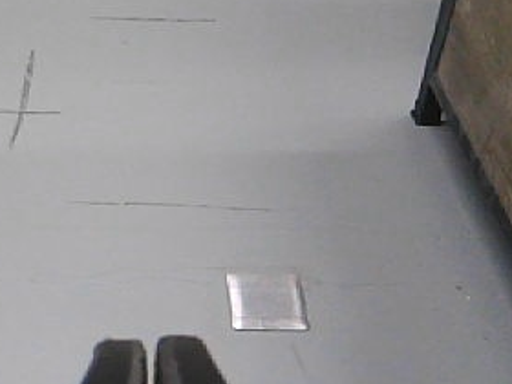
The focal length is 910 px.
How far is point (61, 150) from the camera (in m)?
1.727
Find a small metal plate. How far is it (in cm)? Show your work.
Pixel: (267, 300)
Edges: (231, 301), (304, 301)
Apparent size = 304 − 231 = 73 px
Real size ≈ 11.4 cm
Distance = focal length × real size ÷ apparent size = 910 × 11.4 ÷ 73 = 142.1 cm
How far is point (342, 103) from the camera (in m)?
1.872
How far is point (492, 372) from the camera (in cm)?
130.8
